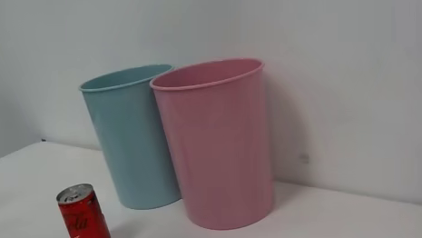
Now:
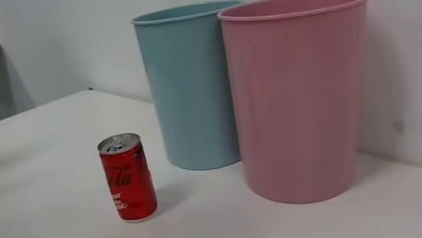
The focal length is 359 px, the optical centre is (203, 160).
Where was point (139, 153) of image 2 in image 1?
[93, 200]
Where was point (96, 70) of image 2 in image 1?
[46, 123]
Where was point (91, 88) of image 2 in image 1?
[43, 140]
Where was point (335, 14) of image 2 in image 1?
[237, 82]
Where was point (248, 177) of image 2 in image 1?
[188, 211]
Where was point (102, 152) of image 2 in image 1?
[60, 202]
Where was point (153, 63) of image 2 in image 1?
[100, 122]
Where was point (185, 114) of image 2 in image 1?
[131, 163]
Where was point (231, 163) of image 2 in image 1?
[174, 201]
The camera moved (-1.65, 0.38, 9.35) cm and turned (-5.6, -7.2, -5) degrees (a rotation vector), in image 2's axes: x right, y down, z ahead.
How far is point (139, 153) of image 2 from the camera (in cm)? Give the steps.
In image 1: (93, 200)
Lens distortion: small
With the camera's turn undone = (93, 200) rotated by (5.6, 7.2, 5) degrees = (140, 157)
Parallax in y = 157 - 153 = 4 px, too small to triangulate
Depth by eye ≈ 42.2 cm
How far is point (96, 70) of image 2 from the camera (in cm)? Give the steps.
In image 1: (46, 123)
Lens distortion: small
With the camera's turn undone = (46, 123) rotated by (5.6, 7.2, 5) degrees = (100, 78)
Parallax in y = 78 - 70 = 8 px, too small to triangulate
Depth by eye ≈ 100.5 cm
